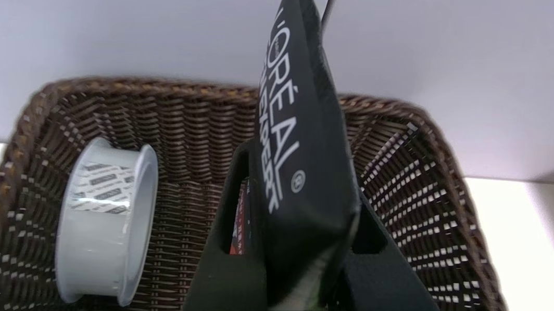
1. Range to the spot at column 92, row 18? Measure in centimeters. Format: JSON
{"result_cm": 20.4}
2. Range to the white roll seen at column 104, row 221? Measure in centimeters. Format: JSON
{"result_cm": 17.8}
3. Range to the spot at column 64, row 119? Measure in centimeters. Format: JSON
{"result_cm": 23.2}
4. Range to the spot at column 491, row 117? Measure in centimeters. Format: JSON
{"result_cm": 30.3}
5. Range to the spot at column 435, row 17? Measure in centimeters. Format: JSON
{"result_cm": 21.8}
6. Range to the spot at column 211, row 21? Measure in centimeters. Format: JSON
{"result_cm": 21.0}
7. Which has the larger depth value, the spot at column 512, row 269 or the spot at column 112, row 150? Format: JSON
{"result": "spot at column 512, row 269"}
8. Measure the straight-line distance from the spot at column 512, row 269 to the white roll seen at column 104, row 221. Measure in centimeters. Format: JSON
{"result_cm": 36.2}
